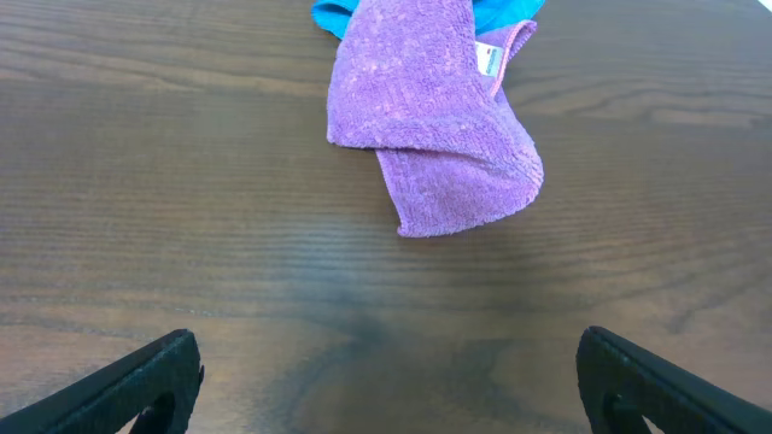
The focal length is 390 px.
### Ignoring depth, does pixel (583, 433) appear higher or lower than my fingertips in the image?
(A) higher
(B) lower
B

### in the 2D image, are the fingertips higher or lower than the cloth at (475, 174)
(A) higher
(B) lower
B

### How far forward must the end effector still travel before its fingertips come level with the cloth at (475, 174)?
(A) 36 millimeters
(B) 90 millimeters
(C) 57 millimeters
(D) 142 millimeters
D

